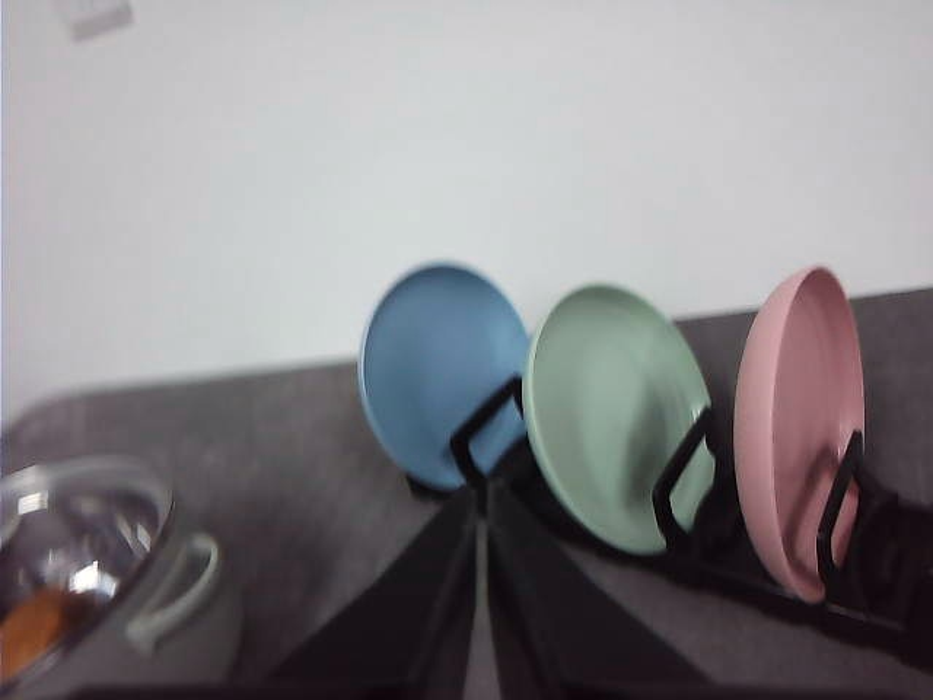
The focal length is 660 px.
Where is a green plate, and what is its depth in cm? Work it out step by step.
Position in the image: (614, 417)
Edges: (593, 286), (647, 557)
Size in pixels = √((647 − 593)² + (557 − 286)²) = 276 px
True size ≈ 19.6 cm
Depth = focal length × true size ÷ size in pixels = 660 × 19.6 ÷ 276 = 46.9 cm
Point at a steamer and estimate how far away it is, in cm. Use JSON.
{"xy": [102, 578], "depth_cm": 52.2}
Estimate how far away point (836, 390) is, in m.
0.471
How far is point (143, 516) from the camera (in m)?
0.498
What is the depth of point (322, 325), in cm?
90.0
